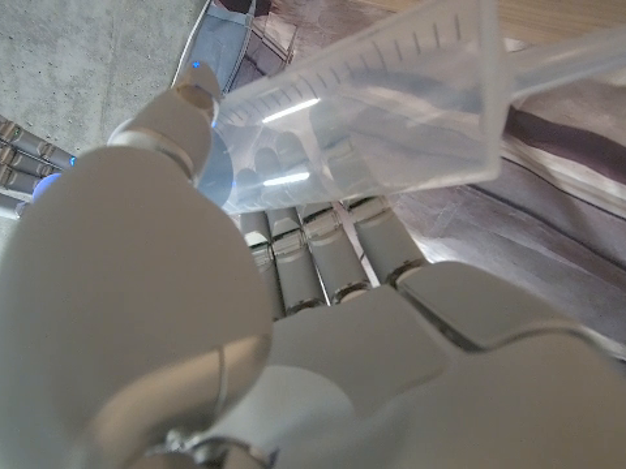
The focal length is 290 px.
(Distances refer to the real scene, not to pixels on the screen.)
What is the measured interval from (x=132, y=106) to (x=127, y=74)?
0.244ft

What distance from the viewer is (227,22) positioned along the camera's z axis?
73.3 centimetres

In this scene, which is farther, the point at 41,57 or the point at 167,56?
the point at 167,56

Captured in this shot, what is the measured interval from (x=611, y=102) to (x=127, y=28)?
936mm

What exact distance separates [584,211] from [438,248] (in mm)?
177

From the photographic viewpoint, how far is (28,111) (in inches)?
24.41

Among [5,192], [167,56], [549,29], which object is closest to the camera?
[5,192]

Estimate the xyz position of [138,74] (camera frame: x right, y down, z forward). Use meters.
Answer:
(-0.474, -0.398, 0.757)

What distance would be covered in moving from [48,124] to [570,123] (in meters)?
1.02

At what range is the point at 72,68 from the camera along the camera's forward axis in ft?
2.13

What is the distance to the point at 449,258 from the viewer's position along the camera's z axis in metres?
0.46

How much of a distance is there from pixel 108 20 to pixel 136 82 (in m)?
0.13

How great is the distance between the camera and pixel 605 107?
1.324ft

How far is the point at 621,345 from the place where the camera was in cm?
40.1

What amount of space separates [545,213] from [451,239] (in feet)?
0.38

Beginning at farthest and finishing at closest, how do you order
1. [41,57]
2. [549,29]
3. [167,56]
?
[167,56]
[41,57]
[549,29]

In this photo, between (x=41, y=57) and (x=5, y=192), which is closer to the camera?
(x=5, y=192)

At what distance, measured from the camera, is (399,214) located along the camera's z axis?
0.49 m

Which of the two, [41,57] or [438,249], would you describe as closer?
[438,249]

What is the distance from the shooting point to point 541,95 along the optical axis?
1.420ft

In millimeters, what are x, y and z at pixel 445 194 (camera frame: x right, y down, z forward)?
(198, -55, 468)

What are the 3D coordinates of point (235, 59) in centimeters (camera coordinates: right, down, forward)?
(-20.9, -42.7, 76.6)

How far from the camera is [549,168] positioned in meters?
0.43
